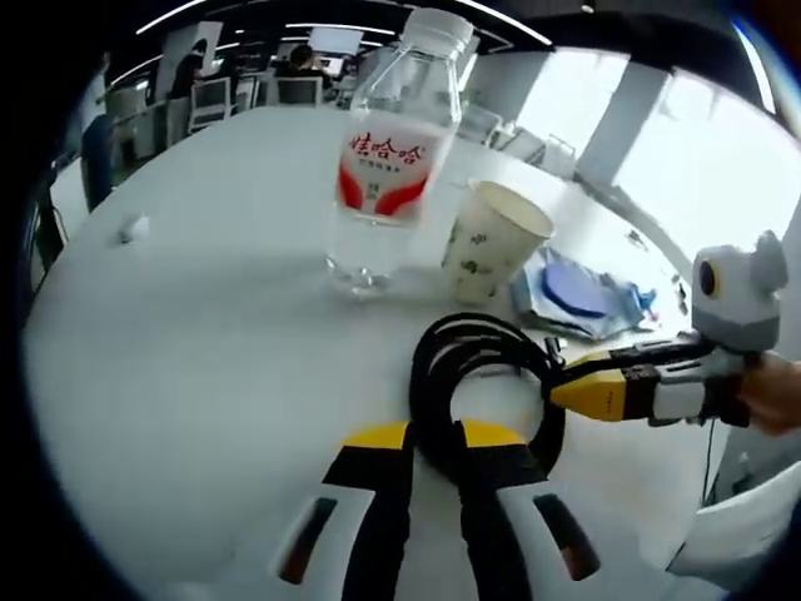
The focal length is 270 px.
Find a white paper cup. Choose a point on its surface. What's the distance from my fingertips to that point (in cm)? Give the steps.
Where the fingertips would meet: pixel (419, 410), depth ≈ 12.4 cm
White paper cup: pixel (498, 231), depth ≈ 14.9 cm
Forward = object depth − fingertip depth = 14.9 − 12.4 = 2.5 cm
Right of the fingertips ≈ 4.6 cm
Down from the fingertips ≈ -9.6 cm
Straight-line distance = √(forward² + right² + down²) = √(2.5² + 4.6² + (-9.6)²) = 10.9 cm
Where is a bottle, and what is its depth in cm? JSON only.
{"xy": [404, 109], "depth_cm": 9.3}
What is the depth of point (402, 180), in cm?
11.7
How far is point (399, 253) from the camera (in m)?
0.159
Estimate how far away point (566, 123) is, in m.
2.514
